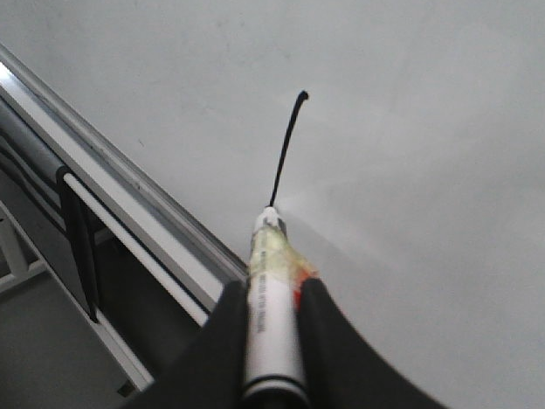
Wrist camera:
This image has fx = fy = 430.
- i need the depth for the surface at 384,139
Roughly is fine.
- Roughly 6 inches
- Verify: the surface at 261,166 has smaller depth from the camera than the surface at 62,200. Write 1 for yes and 0 for no.
- 1
- please estimate depth for the surface at 391,355
Roughly is fine.
- Roughly 8 inches
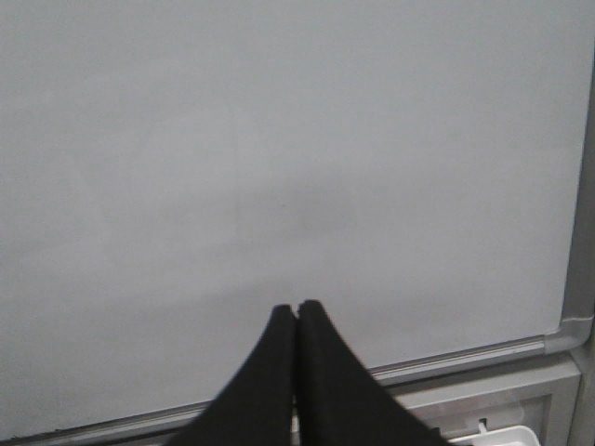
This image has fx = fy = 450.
- i need the depth for the surface at 378,174
Roughly is fine.
- Roughly 9 inches
- Verify: the surface at 213,323 has smaller depth from the camera than the surface at 488,171. Write 1 for yes and 0 for no.
- 0
- please estimate depth for the surface at 285,260
Roughly is fine.
- Roughly 10 inches
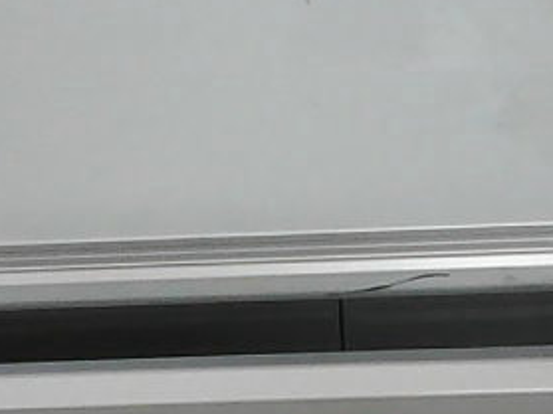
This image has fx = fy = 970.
- i need the depth for the surface at 343,329
Roughly is fine.
- Roughly 11 inches
- Verify: the surface at 94,88 has smaller depth from the camera than the surface at 324,395. Write 1 for yes and 0 for no.
- 1
- please estimate depth for the surface at 341,274
Roughly is fine.
- Roughly 10 inches
